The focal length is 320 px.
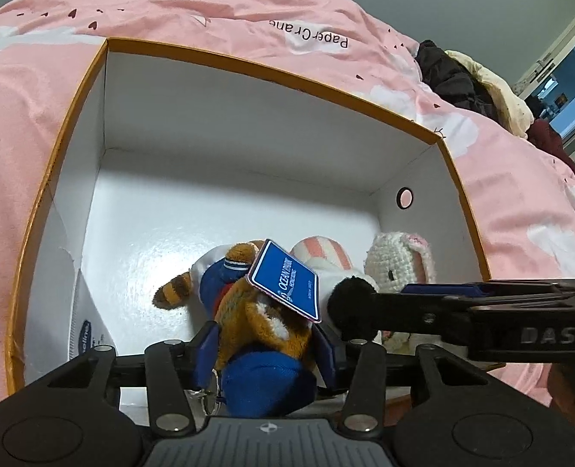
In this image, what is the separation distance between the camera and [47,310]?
119 millimetres

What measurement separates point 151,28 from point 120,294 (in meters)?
0.310

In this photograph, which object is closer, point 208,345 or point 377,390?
point 377,390

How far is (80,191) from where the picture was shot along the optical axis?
178 millimetres

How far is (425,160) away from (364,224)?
95 mm

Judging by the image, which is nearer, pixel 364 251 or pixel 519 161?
pixel 364 251

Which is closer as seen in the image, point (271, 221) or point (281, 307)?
point (281, 307)

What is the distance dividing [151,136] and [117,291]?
0.130 metres

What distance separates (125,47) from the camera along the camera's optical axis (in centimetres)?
16.4

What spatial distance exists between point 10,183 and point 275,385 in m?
0.165

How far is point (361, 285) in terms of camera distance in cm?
17.4

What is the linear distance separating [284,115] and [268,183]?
0.078m

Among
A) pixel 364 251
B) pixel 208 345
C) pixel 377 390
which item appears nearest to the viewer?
pixel 377 390

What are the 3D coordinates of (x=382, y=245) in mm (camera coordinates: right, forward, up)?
(73, 239, -8)

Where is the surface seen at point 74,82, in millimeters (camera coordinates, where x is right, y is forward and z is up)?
(-157, 182, 118)

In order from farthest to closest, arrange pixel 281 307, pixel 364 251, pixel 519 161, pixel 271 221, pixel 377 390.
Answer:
1. pixel 519 161
2. pixel 364 251
3. pixel 271 221
4. pixel 281 307
5. pixel 377 390

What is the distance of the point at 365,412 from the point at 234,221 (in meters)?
0.224

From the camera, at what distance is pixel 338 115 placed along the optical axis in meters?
0.246

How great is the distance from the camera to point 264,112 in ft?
0.778

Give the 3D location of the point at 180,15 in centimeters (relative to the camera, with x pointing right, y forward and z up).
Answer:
(-12.8, 31.7, 27.7)

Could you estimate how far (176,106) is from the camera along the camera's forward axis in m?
0.220

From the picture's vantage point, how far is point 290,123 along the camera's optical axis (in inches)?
9.90

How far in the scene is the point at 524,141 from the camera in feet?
1.388
